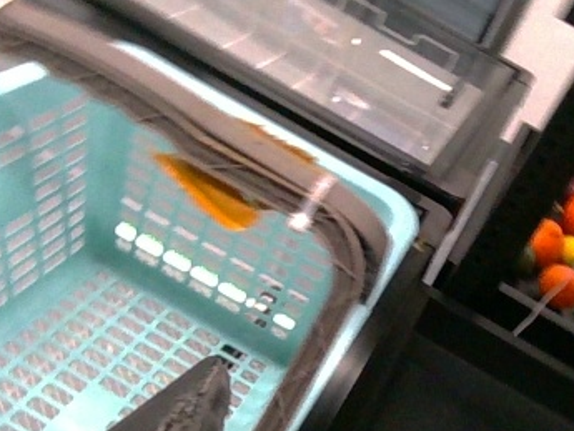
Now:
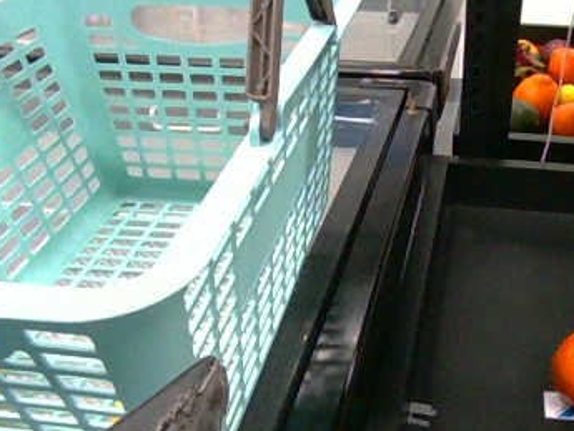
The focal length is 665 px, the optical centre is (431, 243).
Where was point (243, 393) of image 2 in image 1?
out of view
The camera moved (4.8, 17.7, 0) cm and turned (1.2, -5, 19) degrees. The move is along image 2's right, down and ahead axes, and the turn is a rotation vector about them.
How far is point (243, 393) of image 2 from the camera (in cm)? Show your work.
Same point in image 1: out of view, so can't triangulate
Estimated depth ≈ 40.5 cm
